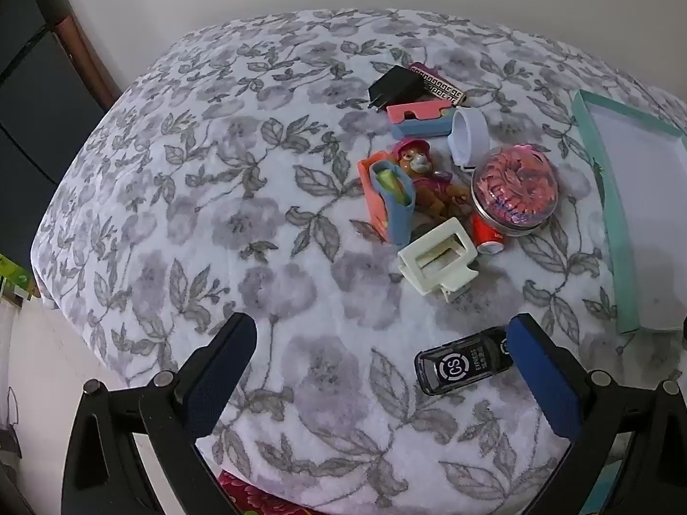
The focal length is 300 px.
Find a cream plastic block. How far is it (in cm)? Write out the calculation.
Position in the image: (438, 257)
Opposite edges: (422, 236), (461, 293)
Size in pixels = sqrt((461 - 422)^2 + (293 - 236)^2) = 69 px
True size: about 4.9 cm
Depth = focal length * true size / size in pixels = 300 * 4.9 / 69 = 21.3 cm
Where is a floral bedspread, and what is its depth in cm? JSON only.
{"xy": [213, 196], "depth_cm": 27.4}
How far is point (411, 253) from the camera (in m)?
0.203
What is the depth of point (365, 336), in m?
0.207
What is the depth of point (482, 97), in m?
0.316
